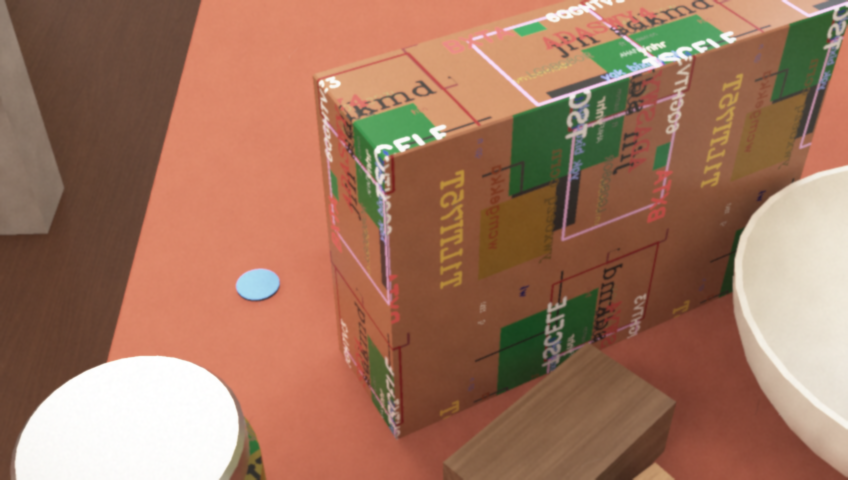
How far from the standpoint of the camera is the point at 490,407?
1.552 ft

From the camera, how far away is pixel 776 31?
0.41 m

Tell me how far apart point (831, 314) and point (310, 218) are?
279mm

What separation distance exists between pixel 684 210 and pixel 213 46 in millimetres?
386

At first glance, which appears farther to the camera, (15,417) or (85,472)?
(15,417)

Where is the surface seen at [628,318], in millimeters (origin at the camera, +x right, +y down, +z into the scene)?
(99, 38, 493)

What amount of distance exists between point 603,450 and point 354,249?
130 mm

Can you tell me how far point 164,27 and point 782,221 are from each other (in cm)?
226.2

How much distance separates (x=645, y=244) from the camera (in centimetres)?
46.1

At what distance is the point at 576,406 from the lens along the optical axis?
1.407 feet

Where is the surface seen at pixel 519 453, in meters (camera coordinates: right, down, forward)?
(0.039, 0.086, 0.411)

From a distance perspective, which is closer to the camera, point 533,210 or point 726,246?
point 533,210

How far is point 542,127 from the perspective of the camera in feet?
1.25

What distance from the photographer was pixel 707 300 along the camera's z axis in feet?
1.70

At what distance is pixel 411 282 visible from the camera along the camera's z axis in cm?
39.8

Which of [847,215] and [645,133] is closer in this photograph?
[645,133]

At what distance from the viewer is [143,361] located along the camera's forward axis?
337mm
